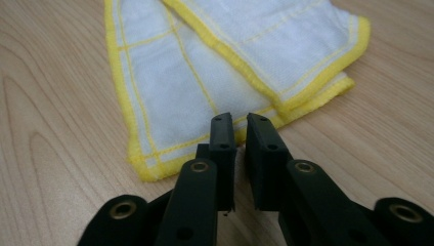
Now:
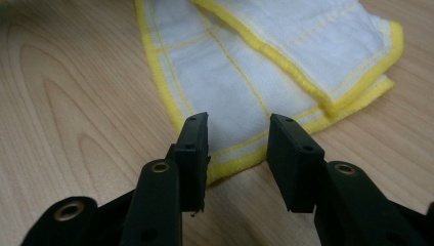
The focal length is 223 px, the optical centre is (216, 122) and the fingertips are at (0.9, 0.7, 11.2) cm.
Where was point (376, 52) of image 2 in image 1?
[336, 49]
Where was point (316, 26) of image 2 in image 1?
[277, 22]
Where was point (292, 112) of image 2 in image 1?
[242, 111]
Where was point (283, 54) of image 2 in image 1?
[235, 52]
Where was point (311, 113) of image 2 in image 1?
[264, 112]
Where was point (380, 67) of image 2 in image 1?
[337, 65]
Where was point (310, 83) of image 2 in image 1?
[260, 82]
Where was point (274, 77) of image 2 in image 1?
[225, 75]
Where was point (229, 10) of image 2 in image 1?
[189, 7]
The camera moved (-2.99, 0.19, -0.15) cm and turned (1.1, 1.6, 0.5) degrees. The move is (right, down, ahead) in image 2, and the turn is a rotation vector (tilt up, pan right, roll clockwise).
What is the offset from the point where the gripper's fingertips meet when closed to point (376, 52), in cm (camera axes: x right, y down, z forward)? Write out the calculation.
In image 1: (336, 49)
Lens distortion: small
With the camera's turn undone = (336, 49) rotated by (-1.1, -1.6, -0.5) degrees = (327, 54)
Shift in x = 327 - 376 = -49 px
Pixels from centre = 327 - 216 = 111 px
Depth = (focal length × move right - pixels from centre × move ahead) / shift = (223 × (-2.99) - 111 × (-0.15)) / (-49) = (-666.77 - (-16.65)) / (-49) = -650.12 / (-49) = 13.3 cm
Right of the camera = (x - centre x) × depth / focal length = (376 - 216) × 13.3 / 223 = 9.5 cm
Down from the camera = (y - centre y) × depth / focal length = (52 - 122) × 13.3 / 223 = -4.2 cm
Offset = (right, down, depth) - fingertips = (9.5, -4.2, 13.3) - (0.9, 0.7, 11.2) = (8.6, -4.9, 2.1) cm
If I closed now, would that point be between the fingertips? no
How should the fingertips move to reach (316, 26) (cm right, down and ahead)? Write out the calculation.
In image 1: (277, 22)
Lens distortion: small
With the camera's turn undone = (277, 22) rotated by (-1.1, -1.6, -0.5) degrees = (269, 27)
Shift in x = 269 - 316 = -47 px
Pixels from centre = 269 - 216 = 53 px
Depth = (focal length × move right - pixels from centre × move ahead) / shift = (223 × (-2.99) - 53 × (-0.15)) / (-47) = (-666.77 - (-7.95)) / (-47) = -658.82 / (-47) = 14.0 cm
Right of the camera = (x - centre x) × depth / focal length = (316 - 216) × 14.0 / 223 = 6.3 cm
Down from the camera = (y - centre y) × depth / focal length = (26 - 122) × 14.0 / 223 = -6.0 cm
Offset = (right, down, depth) - fingertips = (6.3, -6.0, 14.0) - (0.9, 0.7, 11.2) = (5.4, -6.7, 2.8) cm
If I closed now, would that point be between the fingertips? no
